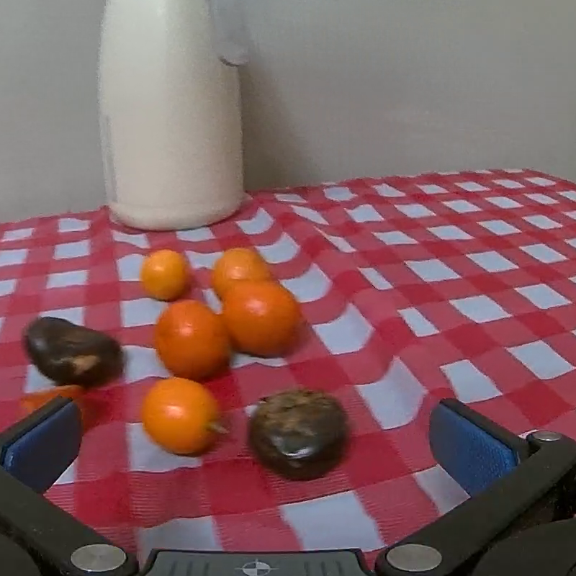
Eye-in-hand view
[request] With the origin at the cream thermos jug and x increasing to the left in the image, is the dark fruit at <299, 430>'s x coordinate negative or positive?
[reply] negative
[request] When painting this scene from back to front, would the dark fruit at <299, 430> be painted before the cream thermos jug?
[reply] no
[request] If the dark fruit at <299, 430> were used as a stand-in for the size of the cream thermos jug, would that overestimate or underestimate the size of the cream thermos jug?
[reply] underestimate
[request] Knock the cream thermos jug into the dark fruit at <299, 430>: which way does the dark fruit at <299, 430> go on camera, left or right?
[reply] right
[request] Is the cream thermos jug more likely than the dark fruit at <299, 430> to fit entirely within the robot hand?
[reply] no
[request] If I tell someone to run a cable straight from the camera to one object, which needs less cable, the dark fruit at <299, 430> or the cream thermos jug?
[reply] the dark fruit
